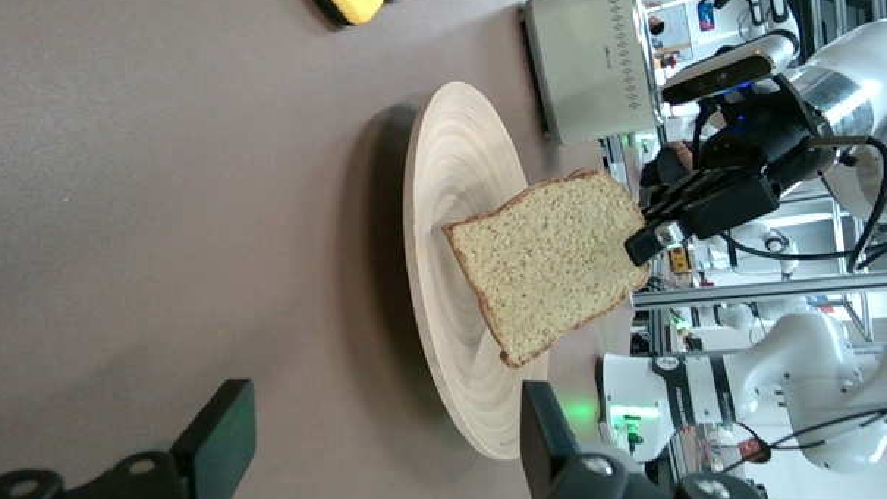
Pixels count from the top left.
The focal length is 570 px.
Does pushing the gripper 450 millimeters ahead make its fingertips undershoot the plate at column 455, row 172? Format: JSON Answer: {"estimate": false}
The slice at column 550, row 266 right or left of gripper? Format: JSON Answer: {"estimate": "right"}
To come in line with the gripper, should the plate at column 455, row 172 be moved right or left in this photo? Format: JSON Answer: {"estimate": "left"}
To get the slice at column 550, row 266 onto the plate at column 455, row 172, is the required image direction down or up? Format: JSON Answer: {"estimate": "up"}
